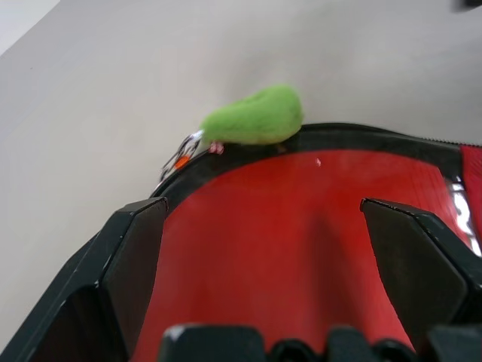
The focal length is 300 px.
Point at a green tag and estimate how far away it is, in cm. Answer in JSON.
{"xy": [253, 117], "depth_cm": 15.5}
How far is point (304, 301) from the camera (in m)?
0.098
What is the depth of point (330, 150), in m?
0.149
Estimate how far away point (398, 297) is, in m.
0.081
